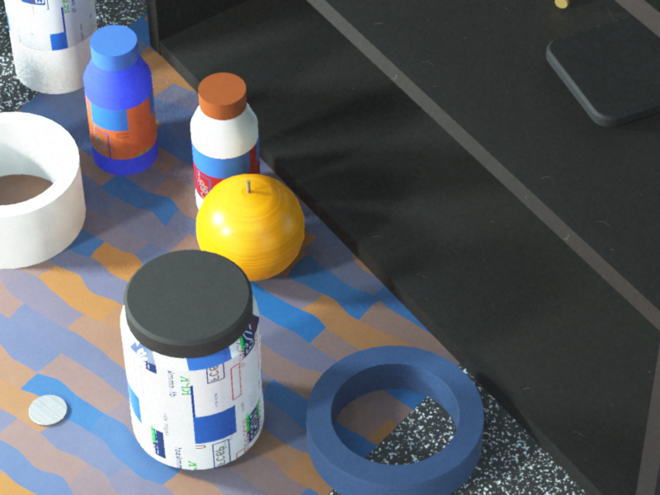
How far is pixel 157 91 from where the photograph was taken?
1.502 meters

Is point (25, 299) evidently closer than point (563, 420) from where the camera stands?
No

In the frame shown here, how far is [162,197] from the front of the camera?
1.433 m

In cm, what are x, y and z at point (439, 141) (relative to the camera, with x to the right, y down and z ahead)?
(7.3, -7.1, 144.7)

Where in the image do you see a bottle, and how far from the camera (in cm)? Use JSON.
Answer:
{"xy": [120, 103], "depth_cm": 139.9}

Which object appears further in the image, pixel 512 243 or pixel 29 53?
pixel 29 53

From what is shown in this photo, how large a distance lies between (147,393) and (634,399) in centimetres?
29.2

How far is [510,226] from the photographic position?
139.4cm

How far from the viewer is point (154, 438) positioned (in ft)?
4.144

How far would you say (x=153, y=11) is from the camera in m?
1.501

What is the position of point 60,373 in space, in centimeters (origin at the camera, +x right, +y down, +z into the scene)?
(-16.5, 7.7, 133.1)

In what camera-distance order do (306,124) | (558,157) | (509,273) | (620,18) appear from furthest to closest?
(306,124) → (509,273) → (620,18) → (558,157)

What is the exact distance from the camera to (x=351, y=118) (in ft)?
4.800

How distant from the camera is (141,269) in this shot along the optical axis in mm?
1231

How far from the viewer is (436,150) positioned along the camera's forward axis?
144.1 cm

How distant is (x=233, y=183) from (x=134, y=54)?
0.111 meters

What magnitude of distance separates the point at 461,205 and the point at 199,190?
17.0cm

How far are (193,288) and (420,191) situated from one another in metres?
0.244
